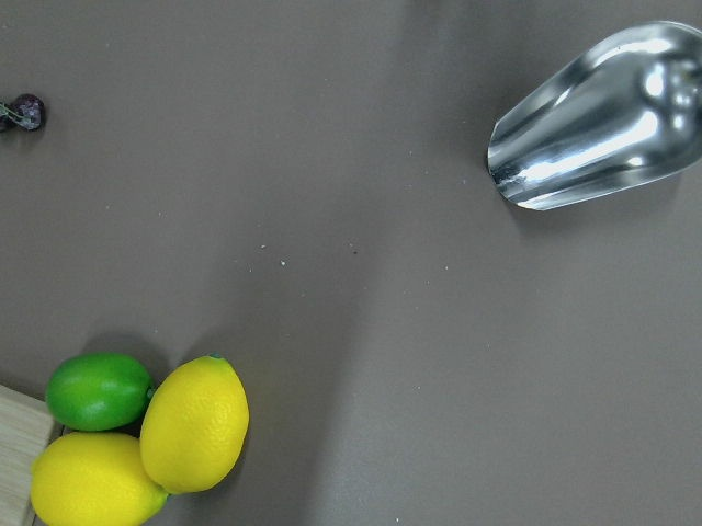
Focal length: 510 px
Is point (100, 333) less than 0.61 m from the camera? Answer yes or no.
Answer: yes
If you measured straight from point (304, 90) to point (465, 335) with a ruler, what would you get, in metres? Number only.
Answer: 0.214
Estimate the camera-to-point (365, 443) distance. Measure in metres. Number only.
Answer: 0.363
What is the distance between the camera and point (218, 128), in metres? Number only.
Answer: 0.379
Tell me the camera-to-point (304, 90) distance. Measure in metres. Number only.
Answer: 0.374
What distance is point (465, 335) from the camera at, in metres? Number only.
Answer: 0.360
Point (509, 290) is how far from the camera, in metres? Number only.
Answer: 0.358
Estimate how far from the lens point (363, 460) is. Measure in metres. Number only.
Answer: 0.363
